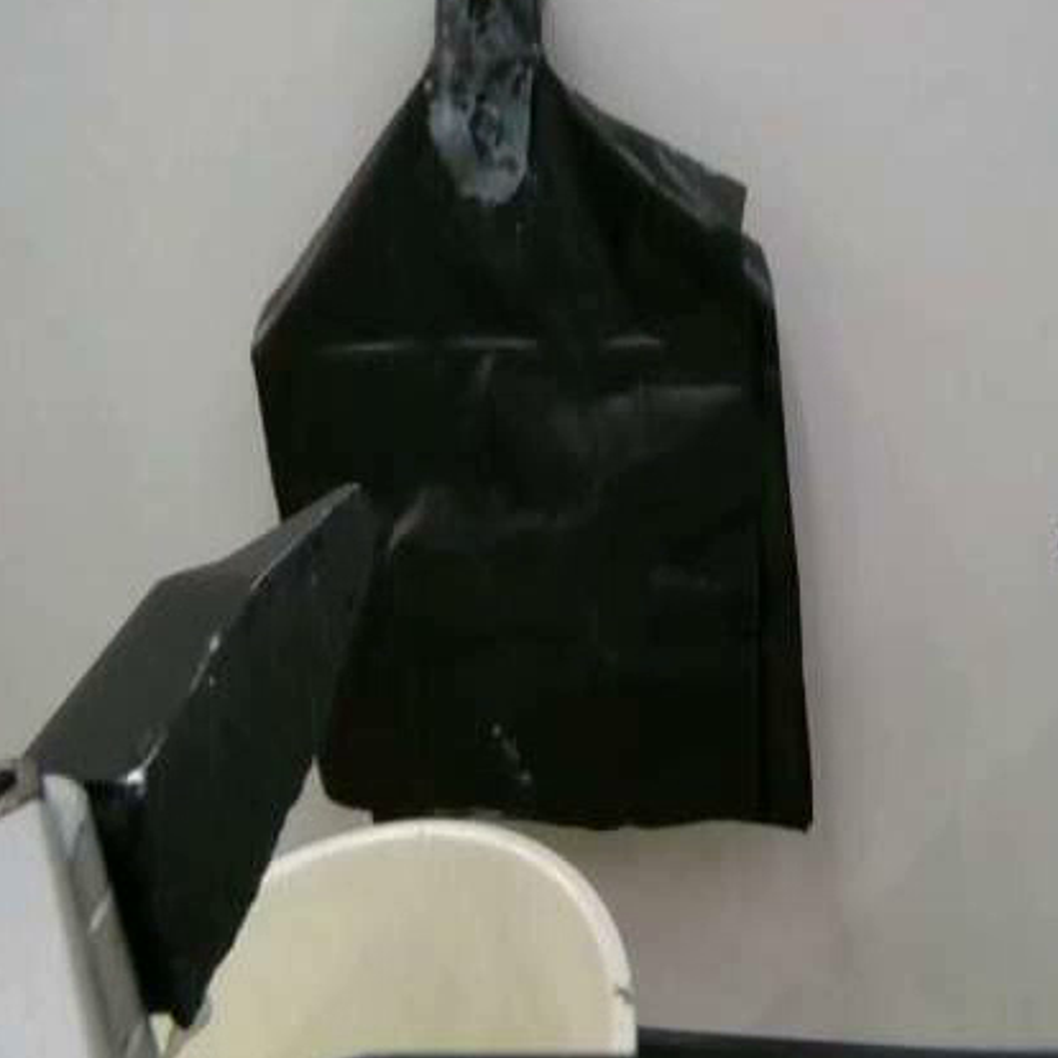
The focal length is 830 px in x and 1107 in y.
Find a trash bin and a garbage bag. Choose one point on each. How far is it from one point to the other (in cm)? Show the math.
Trash bin: pixel (410, 939), depth ≈ 46.2 cm
Garbage bag: pixel (517, 341), depth ≈ 48.8 cm
Offset in the image plane ≈ 26.0 cm
Depth offset = 48.8 - 46.2 = 2.6 cm
Straight-line distance = √(offset in the image plane² + depth offset²) = √(26.0² + 2.6²) = 26.1 cm
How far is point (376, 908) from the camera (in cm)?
46.1
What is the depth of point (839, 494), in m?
0.507
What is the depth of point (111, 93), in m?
0.546
